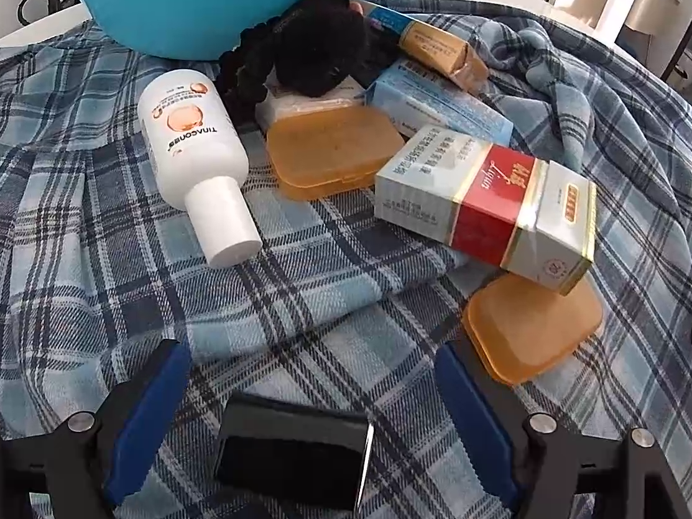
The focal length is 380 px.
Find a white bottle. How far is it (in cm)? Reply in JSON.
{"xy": [195, 152], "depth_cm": 13.6}
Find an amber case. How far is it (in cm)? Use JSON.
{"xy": [531, 326], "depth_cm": 12.3}
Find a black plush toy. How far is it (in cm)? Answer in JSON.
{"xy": [313, 46], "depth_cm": 15.9}
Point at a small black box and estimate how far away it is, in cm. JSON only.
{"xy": [291, 450], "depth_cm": 10.5}
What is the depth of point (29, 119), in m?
0.192
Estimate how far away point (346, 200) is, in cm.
17.2
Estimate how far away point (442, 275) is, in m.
0.152
